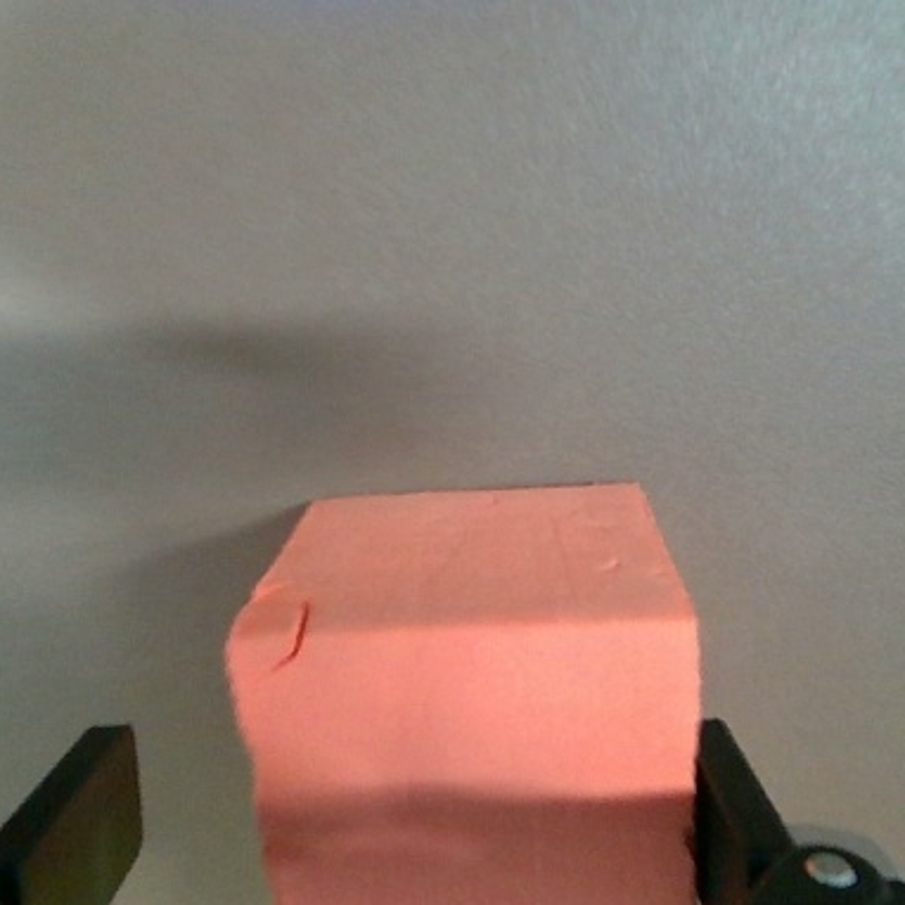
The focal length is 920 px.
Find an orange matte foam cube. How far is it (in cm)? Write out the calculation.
Pixel: (463, 669)
Opposite edges: (240, 724), (697, 724)
Span in pixels = 697 − 240 = 457 px
Real span ≈ 6.0 cm
Depth = focal length × real span ÷ span in pixels = 920 × 6.0 ÷ 457 = 12.1 cm
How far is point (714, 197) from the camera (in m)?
0.164
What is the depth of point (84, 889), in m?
0.117
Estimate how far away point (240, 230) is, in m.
0.168
